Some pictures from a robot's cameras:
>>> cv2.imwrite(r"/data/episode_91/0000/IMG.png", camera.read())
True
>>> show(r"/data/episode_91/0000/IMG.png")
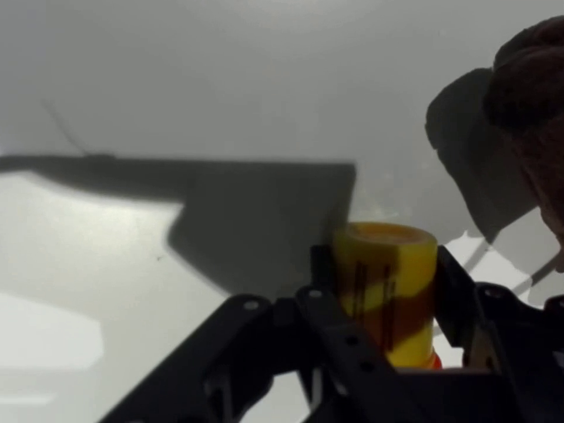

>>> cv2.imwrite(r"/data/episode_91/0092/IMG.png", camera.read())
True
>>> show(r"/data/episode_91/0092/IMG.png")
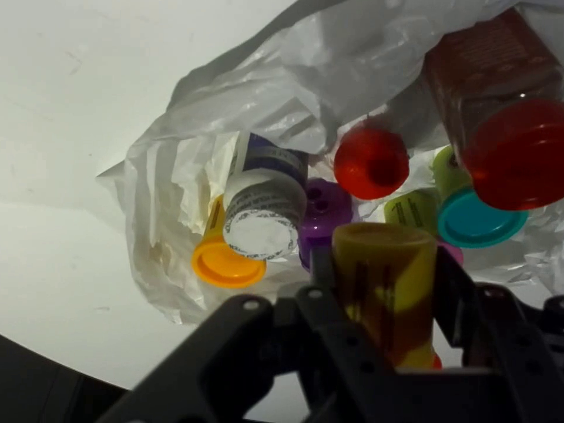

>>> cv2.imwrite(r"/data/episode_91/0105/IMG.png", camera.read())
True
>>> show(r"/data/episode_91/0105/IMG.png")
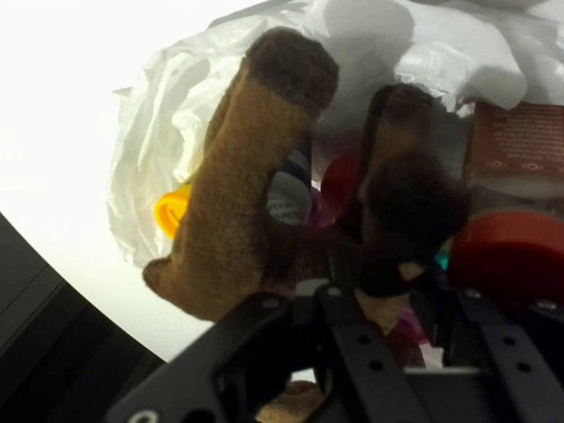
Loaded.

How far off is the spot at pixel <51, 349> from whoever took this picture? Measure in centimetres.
209.4

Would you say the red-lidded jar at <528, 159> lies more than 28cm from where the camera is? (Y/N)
N

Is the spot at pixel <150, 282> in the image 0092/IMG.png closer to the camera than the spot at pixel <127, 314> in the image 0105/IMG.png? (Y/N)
Y

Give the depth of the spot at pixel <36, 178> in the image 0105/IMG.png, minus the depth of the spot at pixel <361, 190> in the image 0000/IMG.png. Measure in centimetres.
27.3

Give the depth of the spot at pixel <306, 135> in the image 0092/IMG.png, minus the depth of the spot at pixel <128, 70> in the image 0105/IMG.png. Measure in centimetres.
-9.3

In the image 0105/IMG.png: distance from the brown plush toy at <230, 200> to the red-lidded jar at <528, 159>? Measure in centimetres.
10.7

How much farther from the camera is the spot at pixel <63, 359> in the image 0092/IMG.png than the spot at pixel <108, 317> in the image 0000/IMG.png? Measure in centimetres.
38.2

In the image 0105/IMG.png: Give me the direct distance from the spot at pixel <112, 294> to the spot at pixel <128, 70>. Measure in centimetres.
38.5

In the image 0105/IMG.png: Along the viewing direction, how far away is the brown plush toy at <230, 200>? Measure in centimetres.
13.3

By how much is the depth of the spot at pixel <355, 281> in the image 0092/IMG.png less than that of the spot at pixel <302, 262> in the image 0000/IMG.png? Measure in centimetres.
3.8

